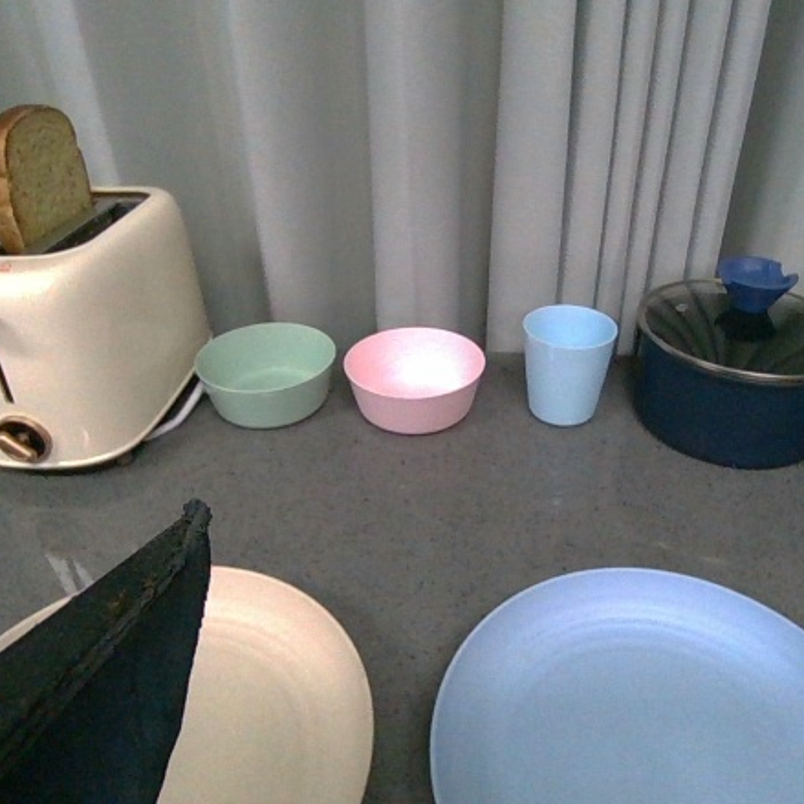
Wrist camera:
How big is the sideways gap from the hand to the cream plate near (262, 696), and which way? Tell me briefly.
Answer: 103 millimetres to the left, more or less.
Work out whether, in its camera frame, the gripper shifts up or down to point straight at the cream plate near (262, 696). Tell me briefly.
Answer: Move down in the image.
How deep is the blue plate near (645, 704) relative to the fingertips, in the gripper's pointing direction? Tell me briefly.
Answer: Around 167 millimetres forward.
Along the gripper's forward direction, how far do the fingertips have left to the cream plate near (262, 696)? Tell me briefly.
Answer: About 165 millimetres, forward only.
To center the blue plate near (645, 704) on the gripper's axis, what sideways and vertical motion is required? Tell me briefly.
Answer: Go 96 millimetres to the right and 271 millimetres down.
